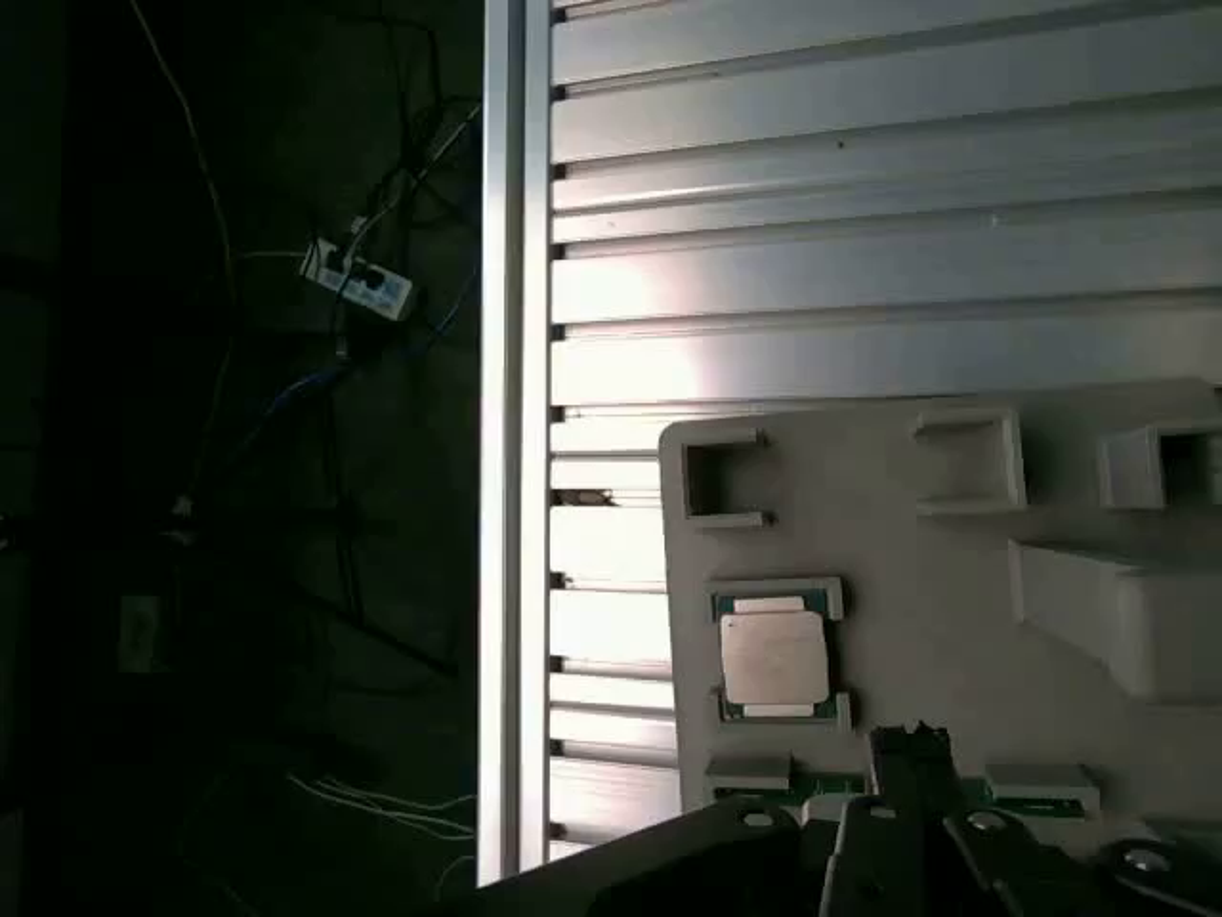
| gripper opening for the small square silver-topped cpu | 42 millimetres |
